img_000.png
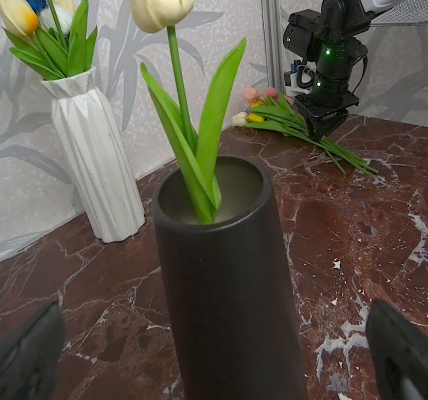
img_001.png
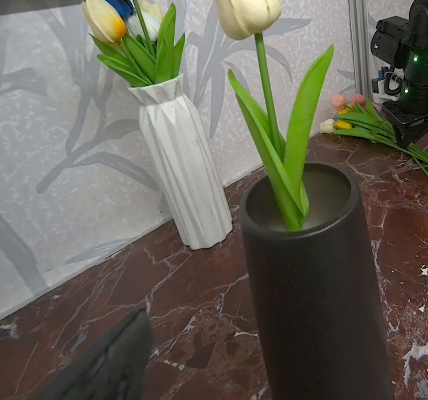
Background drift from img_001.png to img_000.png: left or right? left
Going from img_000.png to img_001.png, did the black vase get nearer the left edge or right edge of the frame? right edge
